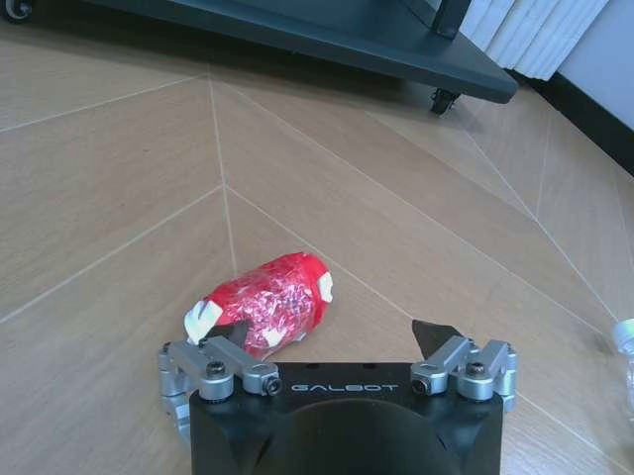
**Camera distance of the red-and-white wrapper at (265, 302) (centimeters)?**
The camera is 22.9 cm from the red-and-white wrapper at (265, 302).

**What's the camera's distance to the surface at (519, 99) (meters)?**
The surface at (519, 99) sits about 0.854 m away.

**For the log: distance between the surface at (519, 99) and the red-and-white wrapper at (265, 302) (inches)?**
Around 34.2 in, point to point.

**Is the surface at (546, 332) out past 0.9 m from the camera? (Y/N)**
N

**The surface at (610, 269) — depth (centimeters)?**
Its depth is about 48.5 cm.

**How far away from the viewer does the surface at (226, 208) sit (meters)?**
About 0.329 m.

